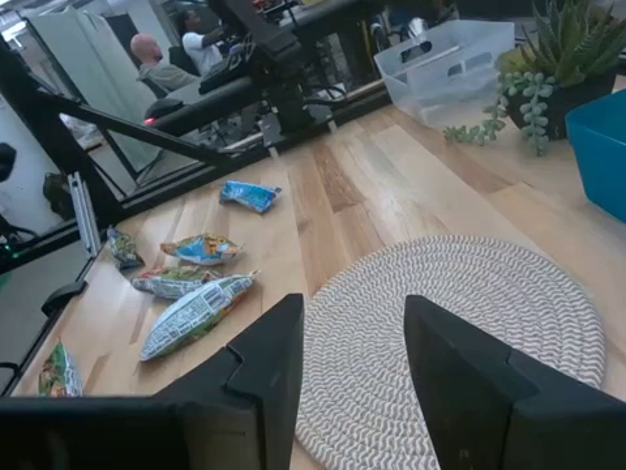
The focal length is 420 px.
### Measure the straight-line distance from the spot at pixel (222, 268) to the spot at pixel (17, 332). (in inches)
11.8

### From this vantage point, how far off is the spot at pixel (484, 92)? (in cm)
54.2

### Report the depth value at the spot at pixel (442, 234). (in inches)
14.2

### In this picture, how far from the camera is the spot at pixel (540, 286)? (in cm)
26.5

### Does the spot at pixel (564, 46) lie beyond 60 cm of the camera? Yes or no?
no

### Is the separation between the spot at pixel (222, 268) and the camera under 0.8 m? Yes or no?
yes

